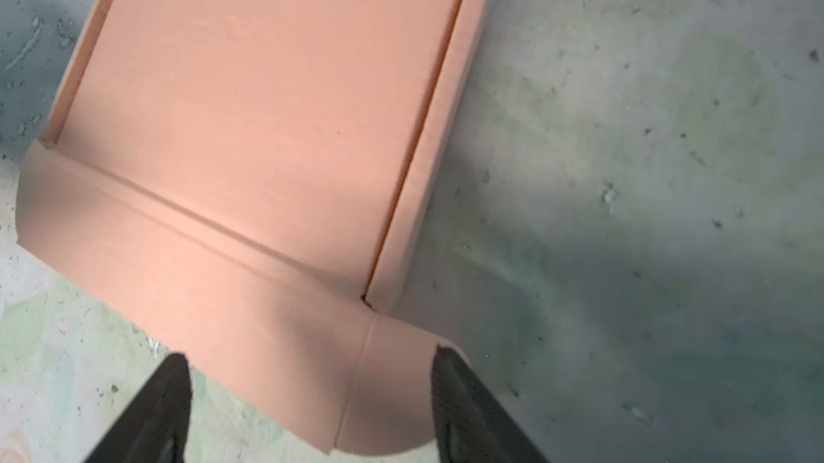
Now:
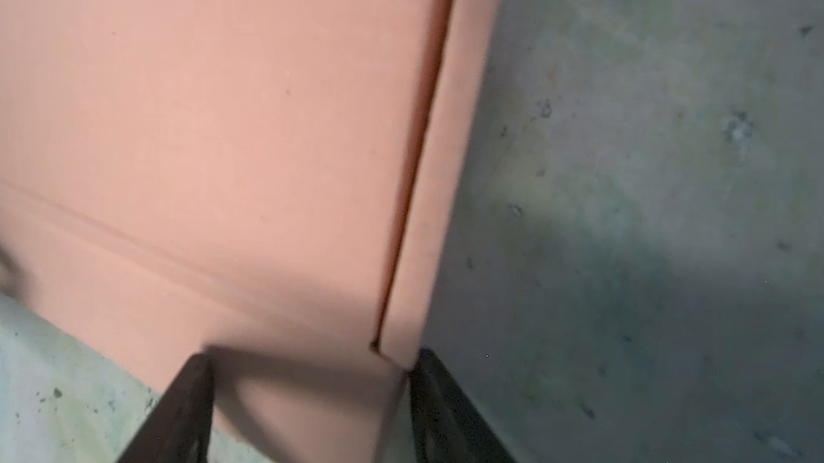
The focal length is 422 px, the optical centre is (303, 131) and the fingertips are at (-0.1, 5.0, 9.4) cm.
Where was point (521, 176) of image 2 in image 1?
[469, 222]
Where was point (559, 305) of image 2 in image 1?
[495, 315]
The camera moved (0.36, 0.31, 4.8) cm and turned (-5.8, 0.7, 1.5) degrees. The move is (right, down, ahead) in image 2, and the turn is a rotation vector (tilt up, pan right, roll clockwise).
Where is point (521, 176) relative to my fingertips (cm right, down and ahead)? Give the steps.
In image 1: (469, 222)
Lens distortion: small
Without the rotation = (469, 222) rotated by (5.8, -0.7, -1.5) degrees = (462, 174)
Disparity in x = 462 - 521 = -59 px
Pixels from centre = 462 - 303 = 159 px
Depth = (focal length * move right - pixels from centre * move ahead) / disparity = (422 * 0.36 - 159 * 4.8) / (-59) = (151.92 - 763.2) / (-59) = -611.28 / (-59) = 10.4 cm
Right of the camera = (x - centre x) * depth / focal length = (521 - 303) * 10.4 / 422 = 5.4 cm
Down from the camera = (y - centre y) * depth / focal length = (176 - 131) * 10.4 / 422 = 1.1 cm
Offset = (right, down, depth) - fingertips = (5.4, 1.1, 10.4) - (-0.1, 5.0, 9.4) = (5.5, -3.9, 1.0) cm
Between the fingers? no
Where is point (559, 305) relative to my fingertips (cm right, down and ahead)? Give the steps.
In image 1: (495, 315)
Lens distortion: small
Without the rotation = (495, 315) rotated by (5.8, -0.7, -1.5) degrees = (486, 261)
Disparity in x = 486 - 559 = -73 px
Pixels from centre = 486 - 303 = 183 px
Depth = (focal length * move right - pixels from centre * move ahead) / disparity = (422 * 0.36 - 183 * 4.8) / (-73) = (151.92 - 878.4) / (-73) = -726.48 / (-73) = 10.0 cm
Right of the camera ≈ 6.0 cm
Down from the camera ≈ 3.8 cm
Offset = (right, down, depth) - fingertips = (6.0, 3.8, 10.0) - (-0.1, 5.0, 9.4) = (6.1, -1.2, 0.6) cm
Between the fingers? no
